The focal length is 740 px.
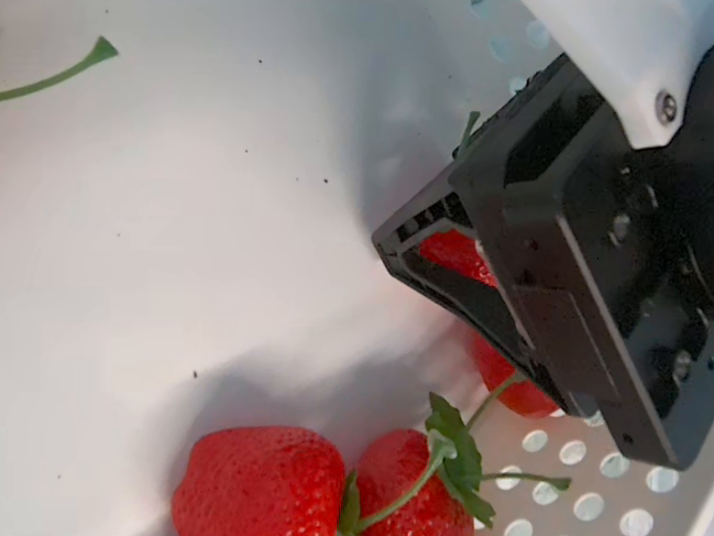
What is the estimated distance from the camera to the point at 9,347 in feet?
0.584

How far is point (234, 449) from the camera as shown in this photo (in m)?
0.194

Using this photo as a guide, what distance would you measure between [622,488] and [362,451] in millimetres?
76

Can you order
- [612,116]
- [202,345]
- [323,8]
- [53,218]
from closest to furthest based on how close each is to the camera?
[612,116]
[53,218]
[202,345]
[323,8]

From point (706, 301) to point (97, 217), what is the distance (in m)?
0.144

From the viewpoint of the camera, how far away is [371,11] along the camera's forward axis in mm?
235

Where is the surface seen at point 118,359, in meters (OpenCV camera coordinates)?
(-0.060, 0.021, 0.192)

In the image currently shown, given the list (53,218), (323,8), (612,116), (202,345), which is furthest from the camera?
(323,8)

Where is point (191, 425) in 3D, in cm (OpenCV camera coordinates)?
(-4.3, 3.8, 20.3)

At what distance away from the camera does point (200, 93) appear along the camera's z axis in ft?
0.665

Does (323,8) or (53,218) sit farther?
(323,8)

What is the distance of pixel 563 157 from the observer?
137 millimetres

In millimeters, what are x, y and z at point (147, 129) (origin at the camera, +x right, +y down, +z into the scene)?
(-54, -35, 195)

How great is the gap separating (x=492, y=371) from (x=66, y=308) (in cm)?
13.4

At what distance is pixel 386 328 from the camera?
237 millimetres

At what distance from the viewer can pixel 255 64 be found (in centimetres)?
21.2

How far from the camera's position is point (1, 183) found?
176 mm

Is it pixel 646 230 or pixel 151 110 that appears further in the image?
pixel 151 110

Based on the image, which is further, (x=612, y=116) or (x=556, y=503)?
(x=556, y=503)

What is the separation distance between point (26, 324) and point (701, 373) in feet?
0.502

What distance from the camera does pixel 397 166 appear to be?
240 mm

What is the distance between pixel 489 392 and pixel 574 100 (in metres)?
0.125
